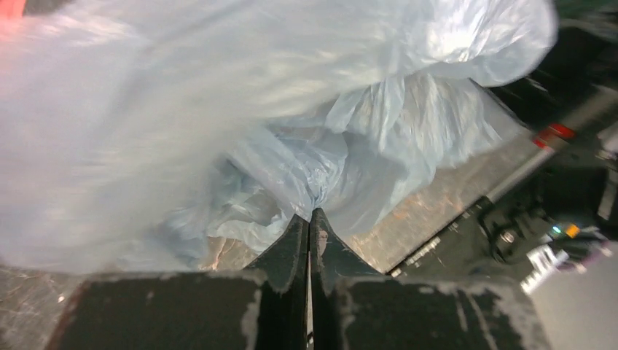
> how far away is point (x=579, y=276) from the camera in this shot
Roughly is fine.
39 centimetres
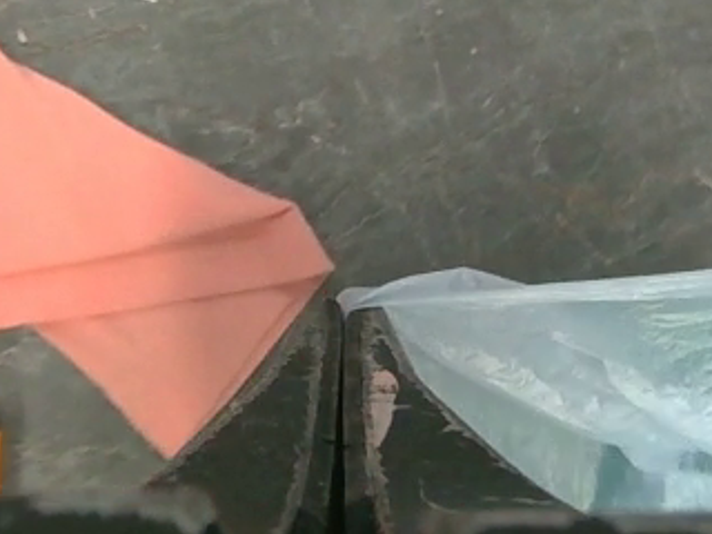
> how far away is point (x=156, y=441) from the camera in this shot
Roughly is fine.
41 centimetres
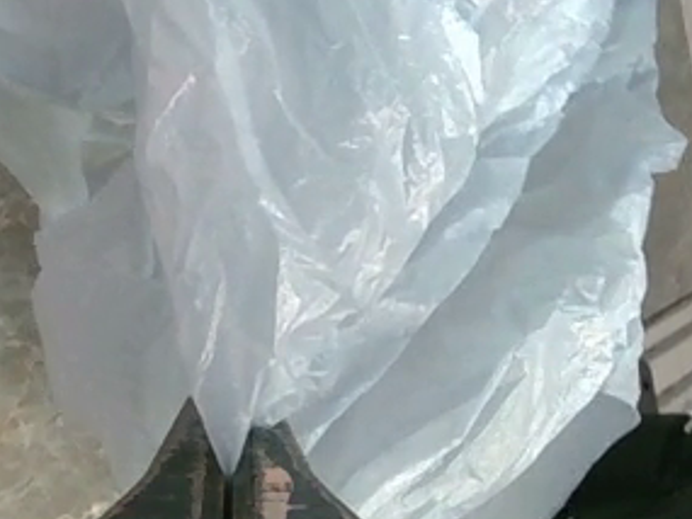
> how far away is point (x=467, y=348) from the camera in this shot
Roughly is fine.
18 centimetres
